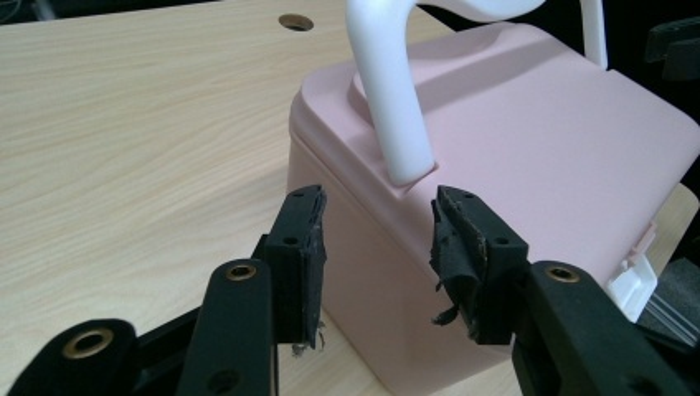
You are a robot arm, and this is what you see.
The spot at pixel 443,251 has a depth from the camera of 0.087 metres.
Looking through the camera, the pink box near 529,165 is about 0.162 metres away.
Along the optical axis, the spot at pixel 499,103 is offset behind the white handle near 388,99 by 0.063 metres.
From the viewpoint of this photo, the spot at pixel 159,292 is 0.236 metres away.
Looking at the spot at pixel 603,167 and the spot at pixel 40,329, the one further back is the spot at pixel 40,329.
